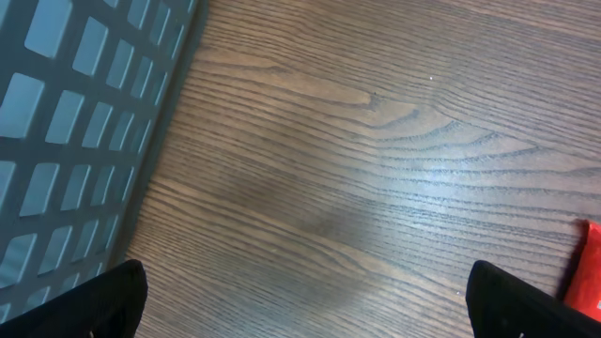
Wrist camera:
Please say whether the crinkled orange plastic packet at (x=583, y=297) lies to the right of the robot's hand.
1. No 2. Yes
2
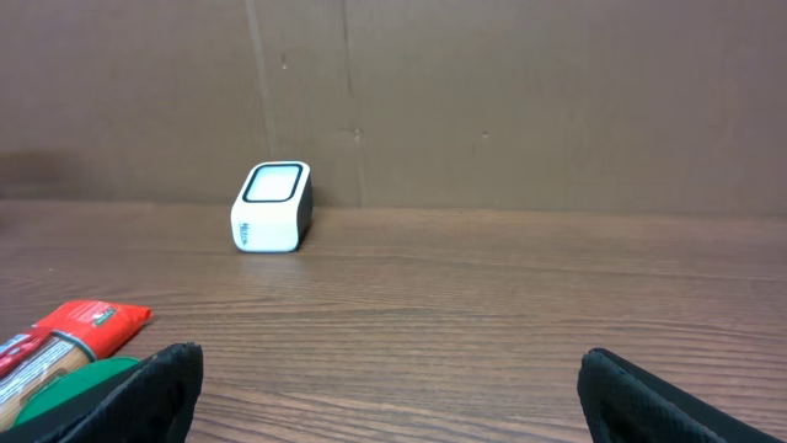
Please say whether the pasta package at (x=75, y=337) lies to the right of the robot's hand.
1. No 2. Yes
1
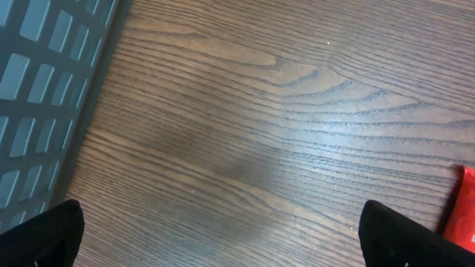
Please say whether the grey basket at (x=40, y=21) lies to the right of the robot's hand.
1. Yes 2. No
2
